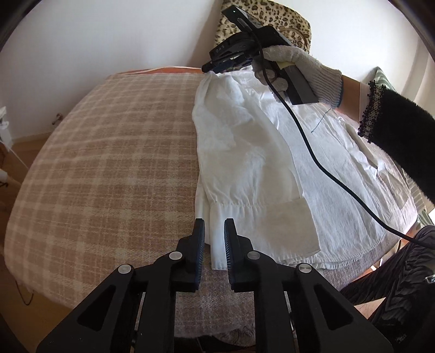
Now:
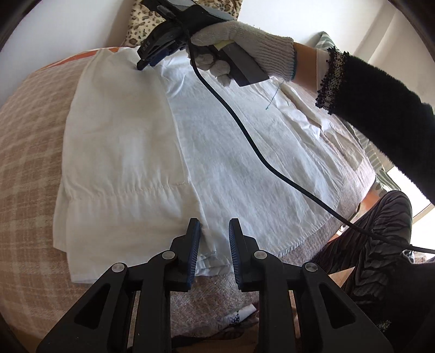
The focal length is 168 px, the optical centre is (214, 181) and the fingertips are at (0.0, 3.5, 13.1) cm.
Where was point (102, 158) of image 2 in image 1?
[237, 173]
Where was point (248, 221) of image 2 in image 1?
[332, 237]
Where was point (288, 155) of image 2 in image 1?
[356, 192]
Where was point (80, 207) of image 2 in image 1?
[223, 210]
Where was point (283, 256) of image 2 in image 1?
[349, 265]
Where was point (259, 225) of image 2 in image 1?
[338, 241]
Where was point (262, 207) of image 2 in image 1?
[340, 228]
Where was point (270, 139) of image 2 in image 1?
[344, 178]
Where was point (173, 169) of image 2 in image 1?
[291, 192]
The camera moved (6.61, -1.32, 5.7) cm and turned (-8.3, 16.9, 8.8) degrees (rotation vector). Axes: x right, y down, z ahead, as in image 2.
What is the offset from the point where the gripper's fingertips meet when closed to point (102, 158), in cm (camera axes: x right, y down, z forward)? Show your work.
Same point in image 1: (237, 173)
Lens distortion: too large to triangulate
Depth by eye ≈ 12.4 cm
Right of the camera ≈ -9.9 cm
Down from the camera ≈ -2.0 cm
From the fingertips = (right, down, depth) - fingertips = (-9.9, -2.0, 12.4) - (0.0, 3.5, 13.1) = (-9.9, -5.5, -0.7) cm
Is that point where the fingertips would close? no
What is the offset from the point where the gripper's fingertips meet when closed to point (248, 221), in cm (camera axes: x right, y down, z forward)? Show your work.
Same point in image 1: (332, 237)
Lens distortion: too large to triangulate
Depth by eye ≈ 14.2 cm
Right of the camera ≈ 3.0 cm
Down from the camera ≈ 3.6 cm
From the fingertips = (right, down, depth) - fingertips = (3.0, 3.6, 14.2) - (0.0, 3.5, 13.1) = (3.0, 0.1, 1.1) cm
Is that point where the fingertips would close? maybe
